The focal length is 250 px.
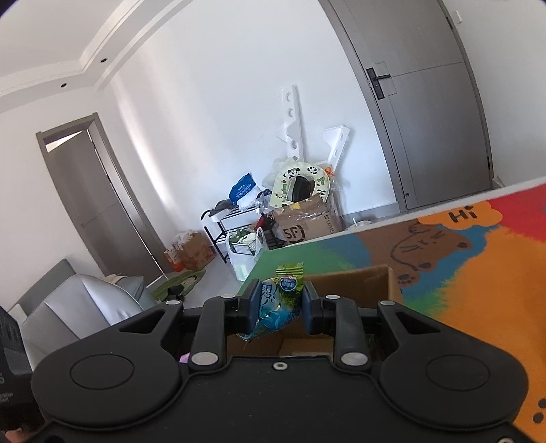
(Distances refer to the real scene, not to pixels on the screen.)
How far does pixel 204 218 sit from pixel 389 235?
75.91 inches

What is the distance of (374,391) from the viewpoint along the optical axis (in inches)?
1.75

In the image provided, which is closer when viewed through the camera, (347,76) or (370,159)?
(347,76)

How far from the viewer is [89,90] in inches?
76.76

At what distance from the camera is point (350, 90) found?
1.51m

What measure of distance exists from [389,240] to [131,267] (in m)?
2.67

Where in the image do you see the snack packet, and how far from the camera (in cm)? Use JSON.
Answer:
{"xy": [282, 300], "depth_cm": 12.8}

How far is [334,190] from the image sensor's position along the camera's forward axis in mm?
1749

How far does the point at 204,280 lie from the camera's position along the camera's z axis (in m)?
2.19

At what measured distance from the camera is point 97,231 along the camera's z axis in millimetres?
2064

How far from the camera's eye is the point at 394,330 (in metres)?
0.07

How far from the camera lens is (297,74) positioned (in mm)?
1556

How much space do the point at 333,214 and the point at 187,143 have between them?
1.38 metres

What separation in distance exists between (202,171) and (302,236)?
3.533 ft

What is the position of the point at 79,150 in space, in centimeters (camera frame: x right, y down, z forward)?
(-206.9, -76.6, 195.2)

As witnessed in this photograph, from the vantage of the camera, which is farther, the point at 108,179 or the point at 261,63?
the point at 108,179

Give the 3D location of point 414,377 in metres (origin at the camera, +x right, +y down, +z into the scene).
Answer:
(0.031, 0.035, 0.045)

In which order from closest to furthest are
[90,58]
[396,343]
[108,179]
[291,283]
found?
[396,343] → [291,283] → [90,58] → [108,179]

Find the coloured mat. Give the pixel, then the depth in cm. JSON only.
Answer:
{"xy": [478, 273], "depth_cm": 25.8}
